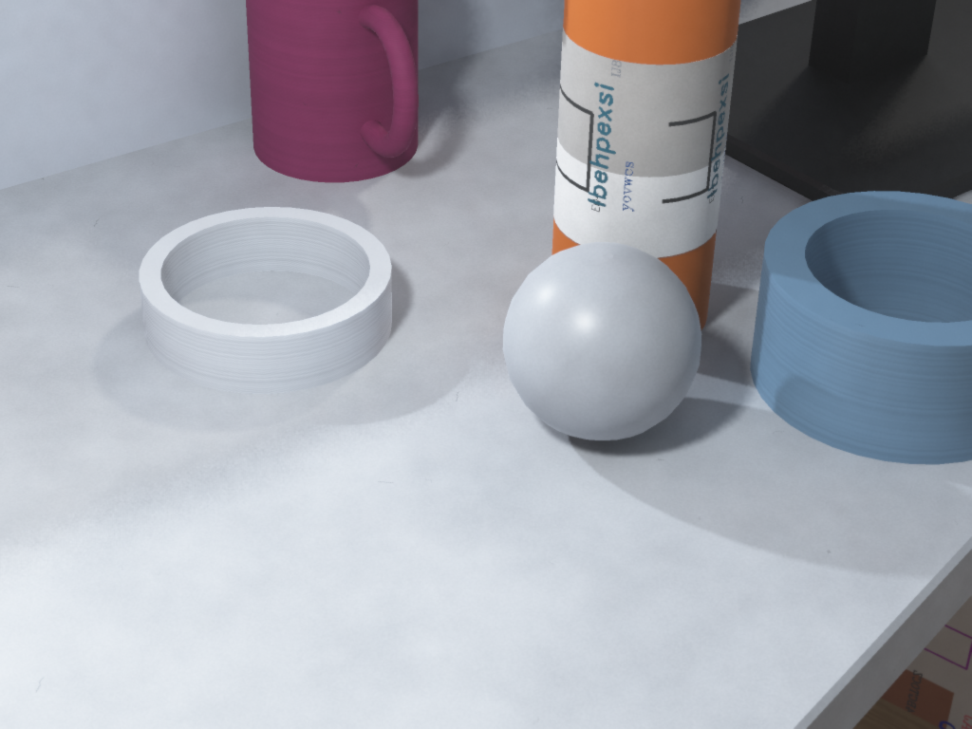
Please report the distance between the lens and the mug near 333,86.
1) 75.7 centimeters
2) 45.6 centimeters
3) 16.5 centimeters
4) 27.4 centimeters
1
What's the z-distance of the ball near 602,341 from the camera?
1) 262.3 centimeters
2) 124.4 centimeters
3) 59.1 centimeters
4) 552.7 centimeters
3
Please give distance of the mug near 333,86 from the ball near 602,341.
1) 22.1 centimeters
2) 47.9 centimeters
3) 4.7 centimeters
4) 10.2 centimeters
1
